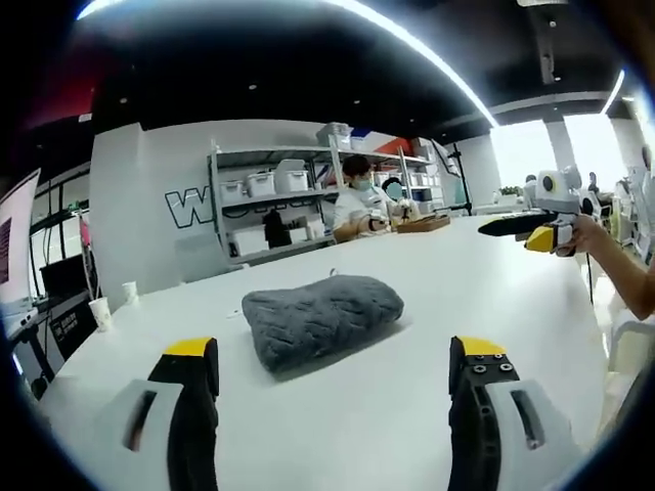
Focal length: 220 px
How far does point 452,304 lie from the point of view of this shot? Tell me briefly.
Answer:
0.30 m from the camera.
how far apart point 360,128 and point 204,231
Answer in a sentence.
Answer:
That's roughly 3.24 m.
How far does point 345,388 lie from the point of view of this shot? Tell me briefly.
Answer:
Maybe 0.18 m.
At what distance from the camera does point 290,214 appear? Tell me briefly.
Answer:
Roughly 2.97 m from the viewpoint.
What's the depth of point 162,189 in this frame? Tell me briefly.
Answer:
1.96 m or so.
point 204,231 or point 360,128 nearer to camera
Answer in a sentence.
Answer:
Point 204,231 is in front.
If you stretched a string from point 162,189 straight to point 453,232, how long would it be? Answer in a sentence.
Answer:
They're about 2.90 m apart.
